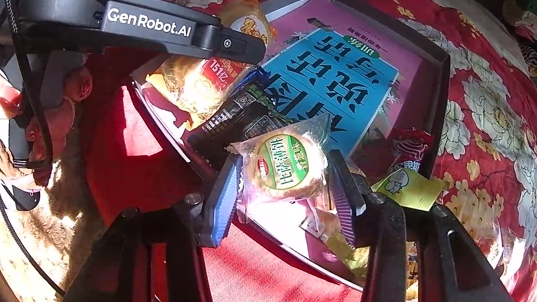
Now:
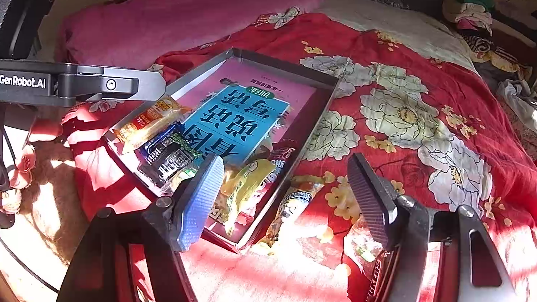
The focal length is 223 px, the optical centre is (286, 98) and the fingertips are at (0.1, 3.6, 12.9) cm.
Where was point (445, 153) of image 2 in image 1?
[530, 171]
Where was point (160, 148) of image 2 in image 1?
[231, 109]
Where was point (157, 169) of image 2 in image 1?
[228, 145]
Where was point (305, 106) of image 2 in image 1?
[415, 78]
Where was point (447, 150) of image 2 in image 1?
[532, 169]
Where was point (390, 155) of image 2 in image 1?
[496, 163]
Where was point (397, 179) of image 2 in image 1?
[500, 193]
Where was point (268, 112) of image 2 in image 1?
[377, 76]
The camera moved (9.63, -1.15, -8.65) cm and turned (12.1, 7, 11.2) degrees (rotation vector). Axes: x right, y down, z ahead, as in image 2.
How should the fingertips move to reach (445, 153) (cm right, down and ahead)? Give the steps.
Same point in image 1: (530, 171)
Lens distortion: too large to triangulate
Depth ~ 25.0 cm
Right of the camera ~ 22.4 cm
Down from the camera ~ 7.8 cm
Offset = (right, down, depth) - fingertips = (22.4, 7.8, 25.0) - (0.1, 3.6, 12.9) = (22.3, 4.2, 12.1) cm
Would the fingertips close on that exact spot? no
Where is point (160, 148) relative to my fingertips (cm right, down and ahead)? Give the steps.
Same point in image 1: (231, 109)
Lens distortion: too large to triangulate
Depth ~ 22.3 cm
Right of the camera ~ -14.6 cm
Down from the camera ~ 5.8 cm
Offset = (right, down, depth) - fingertips = (-14.6, 5.8, 22.3) - (0.1, 3.6, 12.9) = (-14.7, 2.2, 9.4) cm
Would the fingertips close on that exact spot? no
